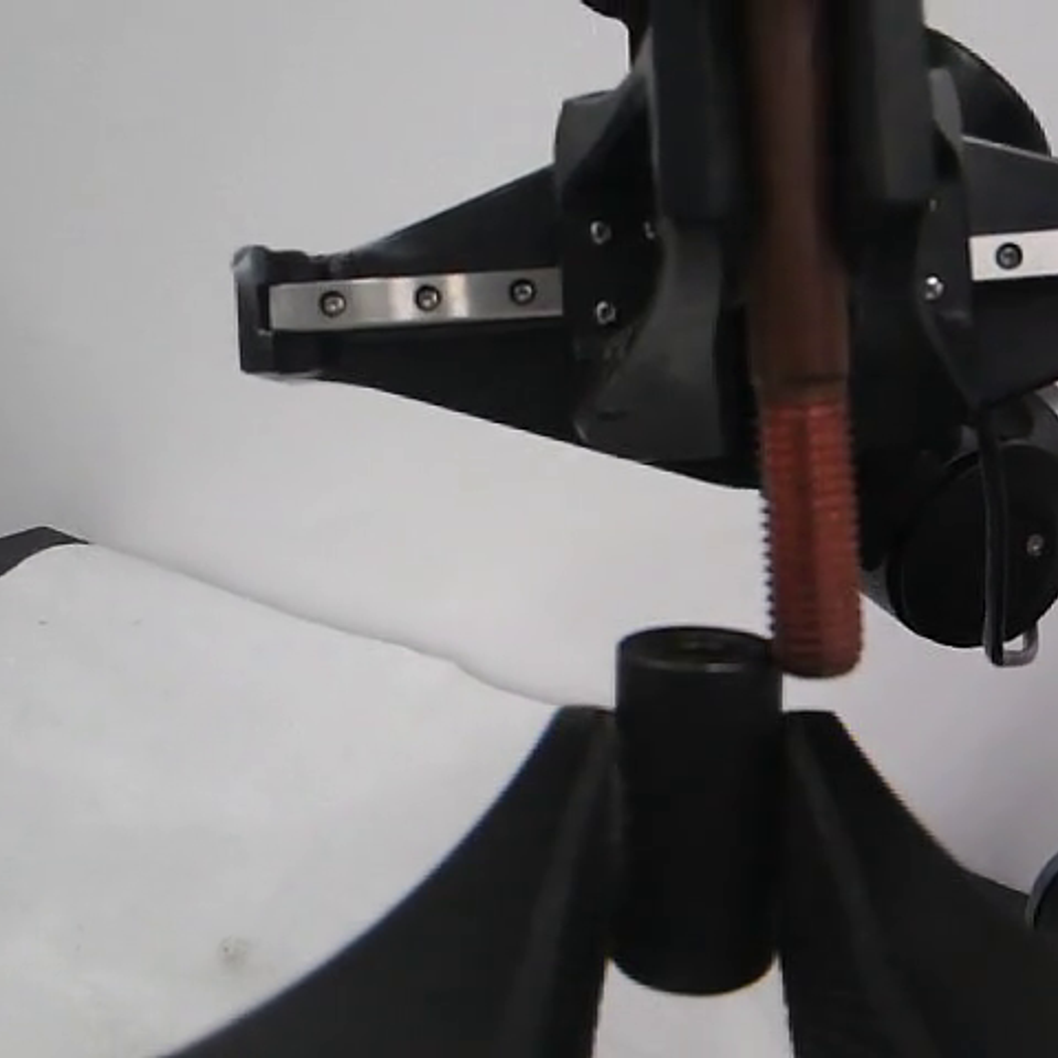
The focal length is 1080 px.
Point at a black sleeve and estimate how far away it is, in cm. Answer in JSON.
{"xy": [695, 884], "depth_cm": 10.4}
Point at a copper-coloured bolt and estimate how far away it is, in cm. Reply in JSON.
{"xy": [803, 486], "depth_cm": 10.4}
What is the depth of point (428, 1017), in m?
0.063
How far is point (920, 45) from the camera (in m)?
0.093
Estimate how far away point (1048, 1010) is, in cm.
6.5
